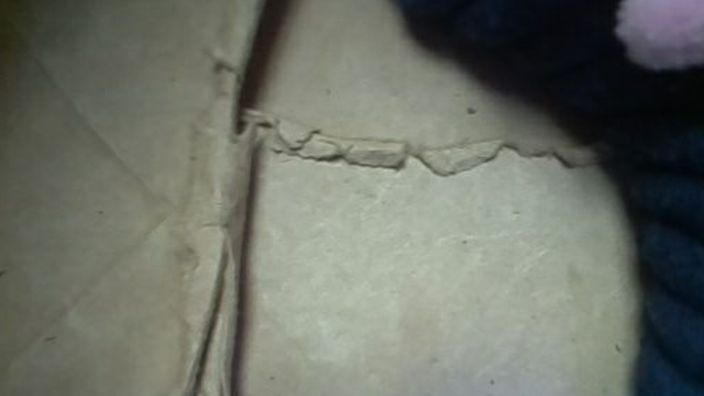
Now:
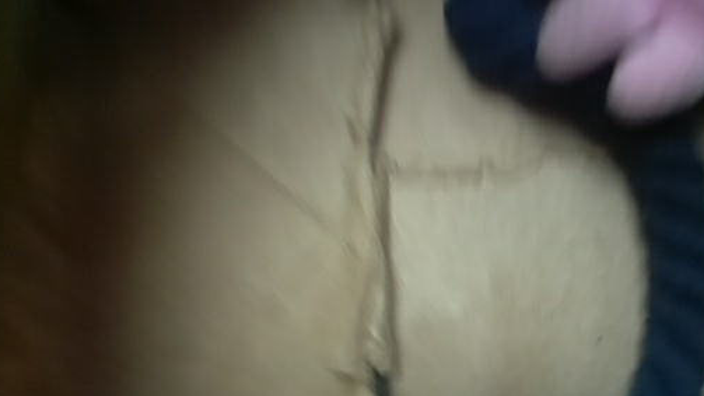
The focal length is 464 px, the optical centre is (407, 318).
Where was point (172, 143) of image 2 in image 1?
out of view
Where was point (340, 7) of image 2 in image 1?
out of view
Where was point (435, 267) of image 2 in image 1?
[319, 299]
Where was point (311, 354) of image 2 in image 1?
out of view
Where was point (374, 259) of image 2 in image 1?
[221, 274]
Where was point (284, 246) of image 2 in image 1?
[92, 240]
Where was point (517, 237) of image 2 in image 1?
[449, 266]
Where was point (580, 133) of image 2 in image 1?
[555, 127]
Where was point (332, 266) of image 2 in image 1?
[156, 278]
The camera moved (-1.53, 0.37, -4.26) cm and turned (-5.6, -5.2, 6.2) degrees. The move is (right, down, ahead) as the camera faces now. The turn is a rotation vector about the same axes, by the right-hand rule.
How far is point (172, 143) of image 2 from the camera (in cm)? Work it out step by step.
In image 1: out of view, so can't triangulate
Depth: about 12.6 cm
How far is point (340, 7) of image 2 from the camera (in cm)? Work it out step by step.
In image 1: out of view, so can't triangulate
Depth: about 11.5 cm
